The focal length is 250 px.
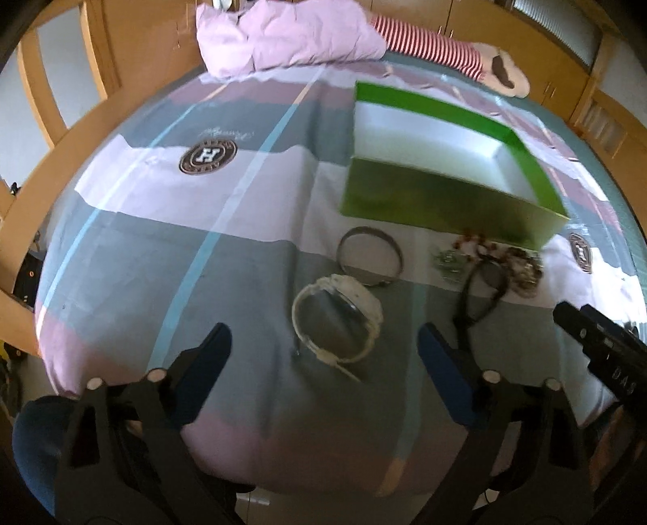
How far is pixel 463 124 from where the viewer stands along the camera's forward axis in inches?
11.99

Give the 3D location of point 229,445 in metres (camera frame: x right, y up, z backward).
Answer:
(-0.068, -0.135, -0.129)

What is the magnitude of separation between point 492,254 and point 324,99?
368mm

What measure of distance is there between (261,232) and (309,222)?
0.046 meters

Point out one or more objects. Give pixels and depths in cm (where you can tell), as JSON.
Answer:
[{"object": "white watch", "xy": [338, 320], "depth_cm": 18.7}, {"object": "empty green box", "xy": [436, 194], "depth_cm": 19.9}, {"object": "striped sheet", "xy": [161, 243], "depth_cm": 21.0}, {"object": "black strap", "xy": [481, 290], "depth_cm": 20.8}, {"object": "pink quilt", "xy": [282, 35]}, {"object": "dark bangle", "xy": [369, 262]}]

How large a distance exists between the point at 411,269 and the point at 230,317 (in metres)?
0.160

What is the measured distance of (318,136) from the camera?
0.311m

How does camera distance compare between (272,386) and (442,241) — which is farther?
(442,241)

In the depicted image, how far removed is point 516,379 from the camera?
0.526 ft

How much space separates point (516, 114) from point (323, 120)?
708 millimetres

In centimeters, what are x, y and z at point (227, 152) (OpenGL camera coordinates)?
(-12.6, 13.5, -28.6)

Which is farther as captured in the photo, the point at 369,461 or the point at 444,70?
the point at 444,70

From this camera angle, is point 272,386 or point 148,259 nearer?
point 272,386

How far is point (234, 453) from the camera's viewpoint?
0.126m

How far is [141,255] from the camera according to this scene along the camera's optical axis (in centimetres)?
20.1

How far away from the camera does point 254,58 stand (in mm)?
421

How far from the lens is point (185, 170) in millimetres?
266

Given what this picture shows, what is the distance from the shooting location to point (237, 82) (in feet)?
1.402
